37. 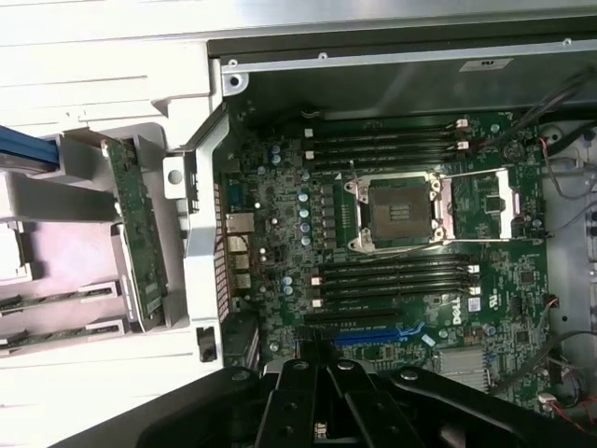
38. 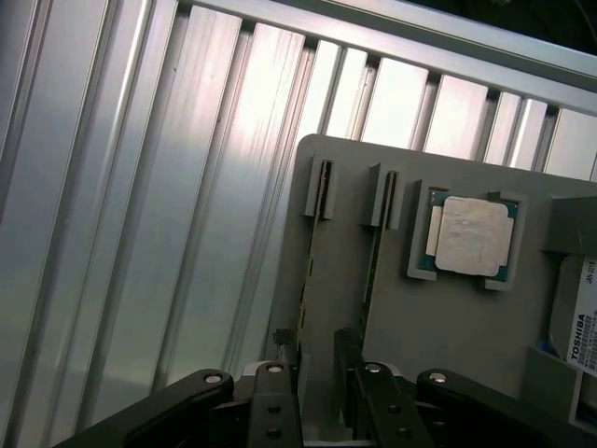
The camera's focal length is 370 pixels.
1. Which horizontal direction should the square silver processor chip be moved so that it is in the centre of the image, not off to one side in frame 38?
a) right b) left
b
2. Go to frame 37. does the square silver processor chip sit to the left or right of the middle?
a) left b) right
b
